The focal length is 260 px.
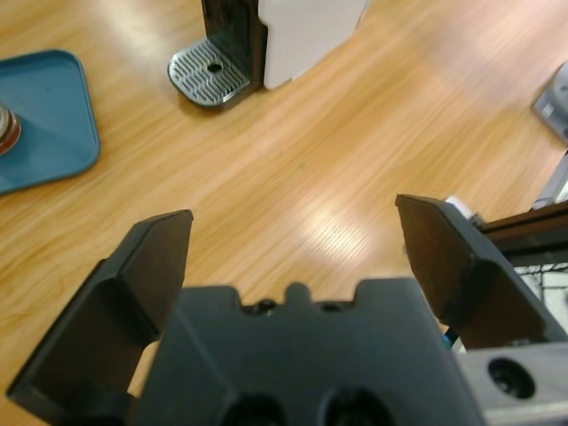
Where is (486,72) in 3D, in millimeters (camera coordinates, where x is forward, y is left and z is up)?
(443, -337, 270)

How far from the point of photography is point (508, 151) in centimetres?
41.2

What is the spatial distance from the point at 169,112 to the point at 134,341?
0.321 meters

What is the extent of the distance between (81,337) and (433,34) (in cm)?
59.8

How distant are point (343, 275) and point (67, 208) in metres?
0.319

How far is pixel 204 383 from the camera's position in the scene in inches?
1.67

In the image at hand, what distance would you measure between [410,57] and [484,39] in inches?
6.92

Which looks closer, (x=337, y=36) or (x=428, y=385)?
(x=428, y=385)

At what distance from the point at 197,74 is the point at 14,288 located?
0.997 feet

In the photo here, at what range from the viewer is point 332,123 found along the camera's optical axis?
1.201ft

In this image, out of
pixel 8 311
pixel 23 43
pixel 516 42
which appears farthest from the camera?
pixel 516 42

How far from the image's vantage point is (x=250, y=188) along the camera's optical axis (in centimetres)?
32.5

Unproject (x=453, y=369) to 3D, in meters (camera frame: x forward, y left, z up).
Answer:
(0.042, -0.026, -0.023)

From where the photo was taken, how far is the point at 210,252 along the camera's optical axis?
0.984ft

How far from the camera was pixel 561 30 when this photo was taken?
52.4 centimetres

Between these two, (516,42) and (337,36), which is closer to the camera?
(337,36)

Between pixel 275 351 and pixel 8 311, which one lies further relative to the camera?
pixel 8 311

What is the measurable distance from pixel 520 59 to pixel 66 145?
0.735 metres

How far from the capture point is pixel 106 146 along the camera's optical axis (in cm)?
30.4

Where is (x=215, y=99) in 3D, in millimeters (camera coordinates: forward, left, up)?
(315, 89, 156)

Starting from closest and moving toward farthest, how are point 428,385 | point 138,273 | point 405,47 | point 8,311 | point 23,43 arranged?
1. point 428,385
2. point 138,273
3. point 8,311
4. point 23,43
5. point 405,47

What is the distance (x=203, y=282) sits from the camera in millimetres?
292

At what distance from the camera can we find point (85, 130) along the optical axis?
30.2cm
